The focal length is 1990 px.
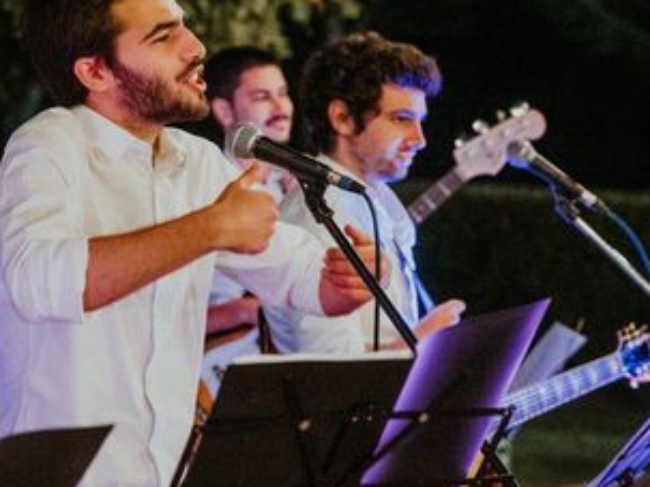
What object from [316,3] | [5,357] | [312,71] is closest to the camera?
[5,357]

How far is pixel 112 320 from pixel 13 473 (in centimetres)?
86

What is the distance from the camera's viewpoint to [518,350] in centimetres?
490

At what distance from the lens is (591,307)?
21.1 meters

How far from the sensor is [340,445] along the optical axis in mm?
4473

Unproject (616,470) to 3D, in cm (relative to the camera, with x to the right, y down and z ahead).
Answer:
(90, 70, 624)

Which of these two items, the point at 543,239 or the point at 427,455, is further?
the point at 543,239

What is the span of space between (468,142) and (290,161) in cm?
451

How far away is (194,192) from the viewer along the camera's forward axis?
4.87 metres

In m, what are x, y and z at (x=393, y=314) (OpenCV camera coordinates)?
(0.16, 0.17, 4.75)

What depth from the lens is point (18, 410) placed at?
4.58 meters

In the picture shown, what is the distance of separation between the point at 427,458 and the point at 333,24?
21716 millimetres

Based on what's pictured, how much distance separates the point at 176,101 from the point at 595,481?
7.03 ft

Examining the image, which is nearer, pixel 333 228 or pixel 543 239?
pixel 333 228

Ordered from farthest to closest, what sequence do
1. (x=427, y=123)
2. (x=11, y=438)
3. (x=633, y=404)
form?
(x=427, y=123), (x=633, y=404), (x=11, y=438)

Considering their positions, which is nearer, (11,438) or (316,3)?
(11,438)

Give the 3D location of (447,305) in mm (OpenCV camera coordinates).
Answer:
(346, 176, 5697)

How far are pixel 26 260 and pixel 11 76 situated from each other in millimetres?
10331

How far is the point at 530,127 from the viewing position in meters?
8.88

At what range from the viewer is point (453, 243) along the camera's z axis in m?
21.9

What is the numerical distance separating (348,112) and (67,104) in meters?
1.97

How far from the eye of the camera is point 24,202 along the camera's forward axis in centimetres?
449

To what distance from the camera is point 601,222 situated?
2090 centimetres
